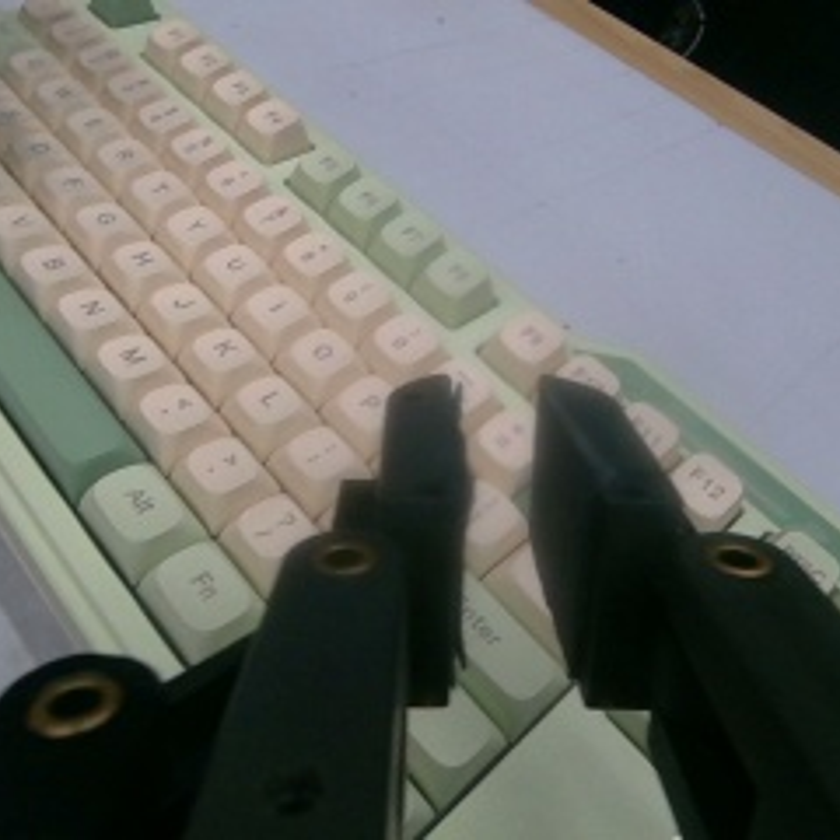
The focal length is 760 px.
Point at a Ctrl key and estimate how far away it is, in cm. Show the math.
Location: (204, 603)
Edges: (165, 629), (236, 572)
Apparent span = √((236 − 165)² + (629 − 572)²) = 91 px
Physical span ≈ 1.7 cm
Depth = focal length × physical span ÷ apparent span = 760 × 1.7 ÷ 91 = 14.2 cm
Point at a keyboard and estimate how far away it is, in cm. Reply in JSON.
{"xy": [159, 288], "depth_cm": 19.5}
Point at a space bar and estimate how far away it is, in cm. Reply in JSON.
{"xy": [75, 435], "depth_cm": 16.2}
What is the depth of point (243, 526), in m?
0.155
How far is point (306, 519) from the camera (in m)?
0.160
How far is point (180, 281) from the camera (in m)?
0.197
